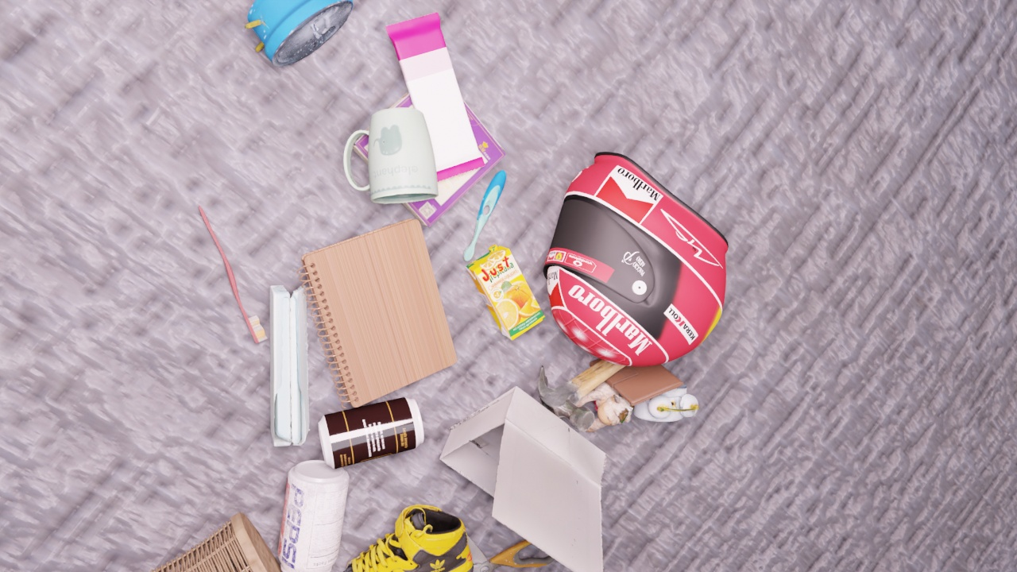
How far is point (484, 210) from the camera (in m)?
0.996
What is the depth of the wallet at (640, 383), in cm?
106.7
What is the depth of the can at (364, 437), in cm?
96.8
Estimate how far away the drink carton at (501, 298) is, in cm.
101.8
